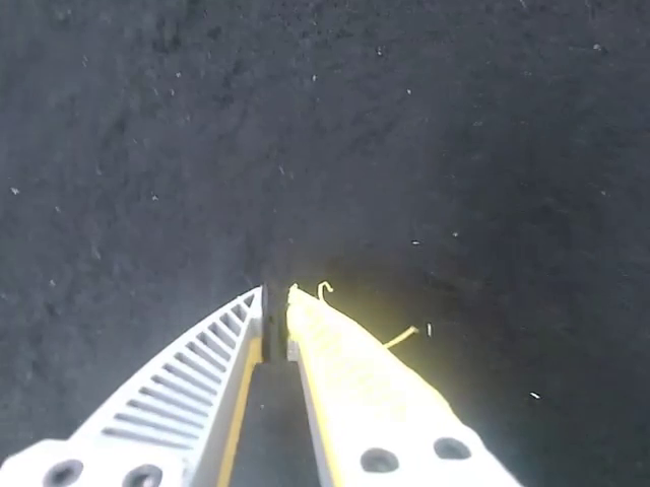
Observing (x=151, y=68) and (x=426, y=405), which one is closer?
(x=426, y=405)

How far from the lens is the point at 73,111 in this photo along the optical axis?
16.7cm

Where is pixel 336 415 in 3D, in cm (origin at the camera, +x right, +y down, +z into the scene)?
(0.4, 3.2, 8.3)

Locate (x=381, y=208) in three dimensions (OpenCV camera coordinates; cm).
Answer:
(2.5, -1.1, 16.8)

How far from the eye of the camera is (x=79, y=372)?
151 millimetres

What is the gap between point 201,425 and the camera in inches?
3.27

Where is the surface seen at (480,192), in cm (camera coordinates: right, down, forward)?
(6.2, -1.7, 17.1)

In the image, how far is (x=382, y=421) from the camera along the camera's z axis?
8.0 centimetres

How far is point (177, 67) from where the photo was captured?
17.2cm

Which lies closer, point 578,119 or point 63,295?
point 63,295

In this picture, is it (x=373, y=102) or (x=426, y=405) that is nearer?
(x=426, y=405)

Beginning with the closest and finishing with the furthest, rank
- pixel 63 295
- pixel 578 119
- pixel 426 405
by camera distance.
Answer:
pixel 426 405 → pixel 63 295 → pixel 578 119

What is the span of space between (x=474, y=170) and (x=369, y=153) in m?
0.040

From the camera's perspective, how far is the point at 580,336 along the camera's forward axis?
16.2cm

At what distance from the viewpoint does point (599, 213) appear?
0.562 feet

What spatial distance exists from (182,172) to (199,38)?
0.053m

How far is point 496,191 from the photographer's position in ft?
0.561

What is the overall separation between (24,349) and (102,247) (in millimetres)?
41

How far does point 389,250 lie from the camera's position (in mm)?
165

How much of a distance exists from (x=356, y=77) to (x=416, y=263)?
0.074 metres

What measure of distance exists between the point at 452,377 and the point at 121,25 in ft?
0.574

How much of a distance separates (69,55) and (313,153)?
0.317ft

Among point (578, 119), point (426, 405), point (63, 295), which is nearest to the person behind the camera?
point (426, 405)
